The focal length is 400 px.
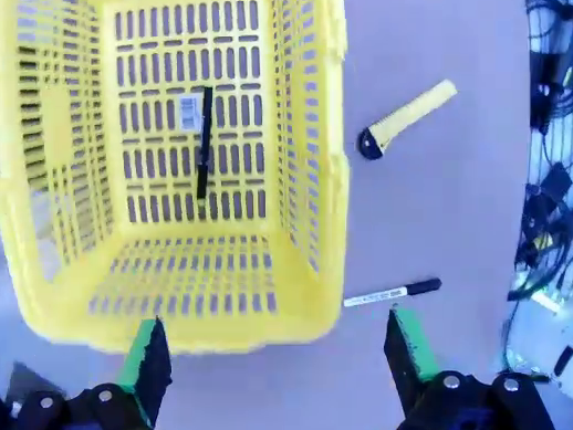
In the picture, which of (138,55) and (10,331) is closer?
(138,55)

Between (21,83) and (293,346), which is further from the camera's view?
(293,346)

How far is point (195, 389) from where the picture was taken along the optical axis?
0.52 meters

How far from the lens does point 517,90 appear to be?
18.14 inches

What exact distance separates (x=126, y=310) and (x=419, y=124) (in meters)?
0.38

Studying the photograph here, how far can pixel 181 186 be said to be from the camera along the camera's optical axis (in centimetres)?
44.4

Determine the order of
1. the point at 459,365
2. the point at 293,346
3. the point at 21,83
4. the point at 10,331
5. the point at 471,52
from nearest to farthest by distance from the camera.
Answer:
the point at 21,83
the point at 471,52
the point at 293,346
the point at 459,365
the point at 10,331

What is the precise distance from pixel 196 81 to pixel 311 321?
11.05 inches

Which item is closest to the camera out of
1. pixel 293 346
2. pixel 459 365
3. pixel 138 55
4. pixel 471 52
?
pixel 138 55

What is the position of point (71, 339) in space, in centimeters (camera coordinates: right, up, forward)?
(-17.5, -10.3, 28.3)

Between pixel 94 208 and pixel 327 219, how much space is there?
0.26m

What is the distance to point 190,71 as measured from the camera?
41.3 cm

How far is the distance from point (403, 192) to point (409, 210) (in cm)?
2.5

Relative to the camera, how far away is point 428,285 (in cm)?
50.9

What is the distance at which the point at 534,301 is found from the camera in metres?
0.68

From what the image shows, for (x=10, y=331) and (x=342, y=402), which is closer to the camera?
(x=342, y=402)

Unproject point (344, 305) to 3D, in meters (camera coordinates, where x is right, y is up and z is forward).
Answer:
(0.076, -0.117, 0.505)

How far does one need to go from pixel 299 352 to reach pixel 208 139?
30.4 centimetres

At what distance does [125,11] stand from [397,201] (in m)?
0.39

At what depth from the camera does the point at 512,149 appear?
1.581ft

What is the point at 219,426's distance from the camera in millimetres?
545

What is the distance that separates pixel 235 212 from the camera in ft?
1.51

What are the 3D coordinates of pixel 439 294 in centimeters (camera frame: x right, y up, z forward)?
(21.5, -11.1, 52.4)
